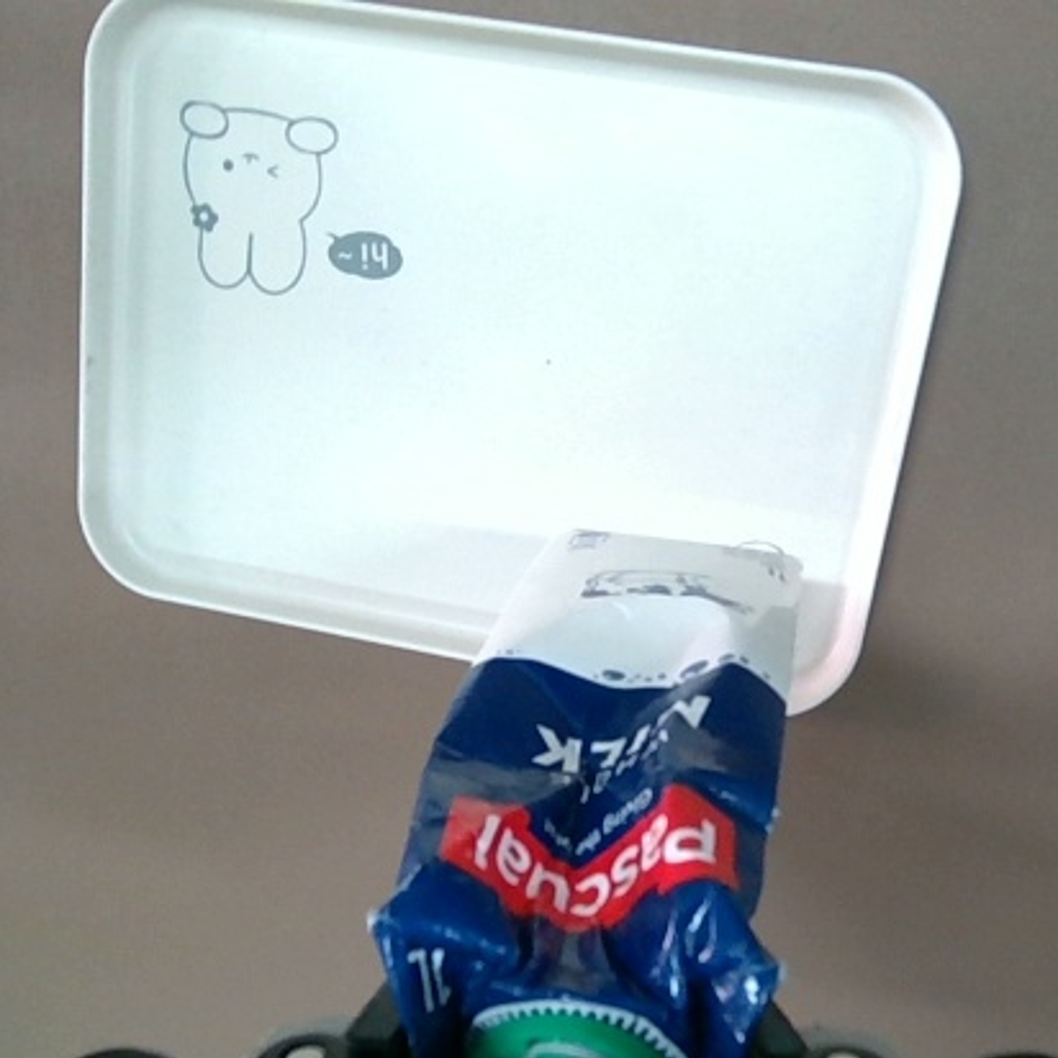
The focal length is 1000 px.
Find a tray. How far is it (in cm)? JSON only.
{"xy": [517, 335], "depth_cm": 36.7}
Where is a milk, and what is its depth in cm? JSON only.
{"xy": [594, 897], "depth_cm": 12.5}
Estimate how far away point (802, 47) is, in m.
0.331
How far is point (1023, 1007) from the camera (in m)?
0.392
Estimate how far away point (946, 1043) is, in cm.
40.1
